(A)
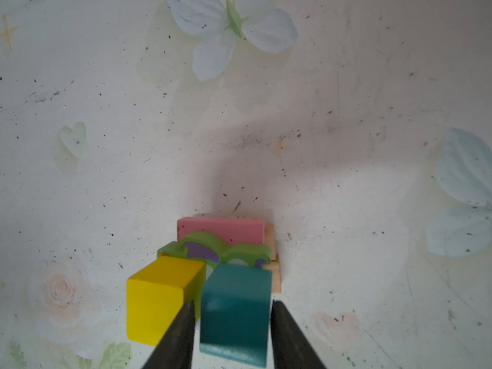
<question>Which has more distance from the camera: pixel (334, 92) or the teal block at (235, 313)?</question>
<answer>pixel (334, 92)</answer>
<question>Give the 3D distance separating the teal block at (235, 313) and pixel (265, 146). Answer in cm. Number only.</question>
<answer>12.2</answer>
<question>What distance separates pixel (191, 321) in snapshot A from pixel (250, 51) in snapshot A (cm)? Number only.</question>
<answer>18.2</answer>
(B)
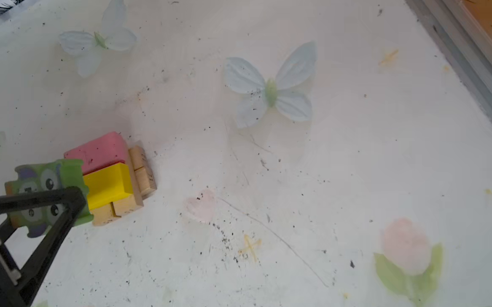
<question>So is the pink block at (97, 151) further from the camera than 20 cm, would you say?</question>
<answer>Yes.</answer>
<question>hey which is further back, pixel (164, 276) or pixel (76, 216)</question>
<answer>pixel (164, 276)</answer>
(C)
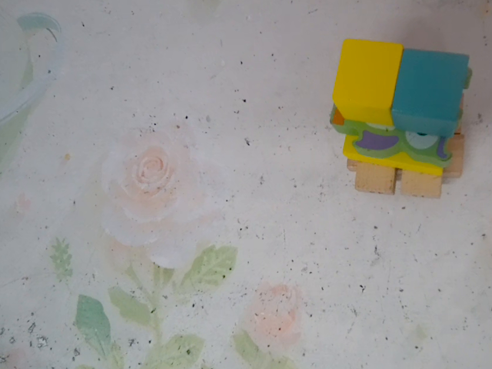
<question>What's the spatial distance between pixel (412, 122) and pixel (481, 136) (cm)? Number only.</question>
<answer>9.0</answer>
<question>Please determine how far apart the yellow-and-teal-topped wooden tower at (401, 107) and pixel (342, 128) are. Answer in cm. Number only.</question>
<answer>5.2</answer>
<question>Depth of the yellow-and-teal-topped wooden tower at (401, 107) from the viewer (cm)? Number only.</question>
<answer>17.8</answer>
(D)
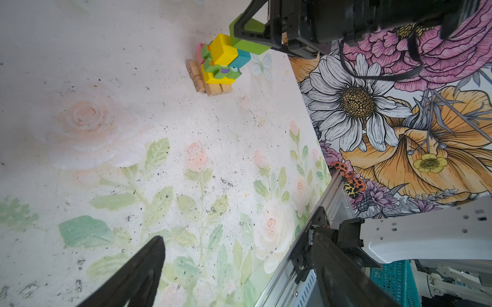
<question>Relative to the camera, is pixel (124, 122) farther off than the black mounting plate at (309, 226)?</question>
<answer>No.</answer>
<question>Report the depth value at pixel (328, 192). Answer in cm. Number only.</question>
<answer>58.6</answer>
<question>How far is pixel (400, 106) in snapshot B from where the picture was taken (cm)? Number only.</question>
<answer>28.4</answer>
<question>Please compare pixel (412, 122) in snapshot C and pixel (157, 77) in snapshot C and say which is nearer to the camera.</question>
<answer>pixel (412, 122) in snapshot C</answer>
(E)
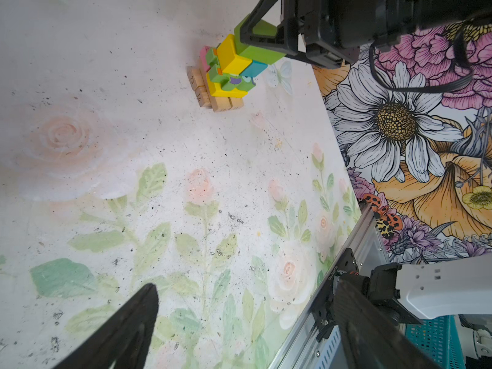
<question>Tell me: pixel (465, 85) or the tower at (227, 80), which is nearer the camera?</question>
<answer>tower at (227, 80)</answer>
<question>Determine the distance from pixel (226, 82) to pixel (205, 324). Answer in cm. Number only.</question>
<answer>30.1</answer>
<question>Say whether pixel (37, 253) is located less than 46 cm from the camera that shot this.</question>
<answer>Yes.</answer>
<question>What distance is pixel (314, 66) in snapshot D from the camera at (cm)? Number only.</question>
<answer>61.3</answer>
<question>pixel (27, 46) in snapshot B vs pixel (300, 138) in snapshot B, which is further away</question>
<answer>pixel (27, 46) in snapshot B</answer>
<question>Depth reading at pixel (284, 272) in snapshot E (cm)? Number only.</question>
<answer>37.8</answer>
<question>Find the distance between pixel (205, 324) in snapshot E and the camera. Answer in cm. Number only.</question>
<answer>27.3</answer>
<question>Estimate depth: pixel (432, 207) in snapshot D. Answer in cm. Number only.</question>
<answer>53.5</answer>
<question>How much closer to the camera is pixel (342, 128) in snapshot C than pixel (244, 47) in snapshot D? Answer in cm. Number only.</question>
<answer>3.7</answer>
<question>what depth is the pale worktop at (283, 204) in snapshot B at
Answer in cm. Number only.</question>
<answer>28.3</answer>
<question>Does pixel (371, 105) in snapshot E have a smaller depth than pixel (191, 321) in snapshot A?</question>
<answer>No.</answer>
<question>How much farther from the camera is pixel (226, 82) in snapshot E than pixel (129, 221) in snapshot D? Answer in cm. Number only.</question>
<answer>5.7</answer>
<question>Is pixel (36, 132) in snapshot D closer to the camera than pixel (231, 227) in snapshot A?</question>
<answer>No.</answer>
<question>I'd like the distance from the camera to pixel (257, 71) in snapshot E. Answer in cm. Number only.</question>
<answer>28.9</answer>
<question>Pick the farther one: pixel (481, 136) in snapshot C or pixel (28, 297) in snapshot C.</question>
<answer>pixel (28, 297) in snapshot C</answer>
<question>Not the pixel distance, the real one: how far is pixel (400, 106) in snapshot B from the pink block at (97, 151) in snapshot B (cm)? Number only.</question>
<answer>30.6</answer>
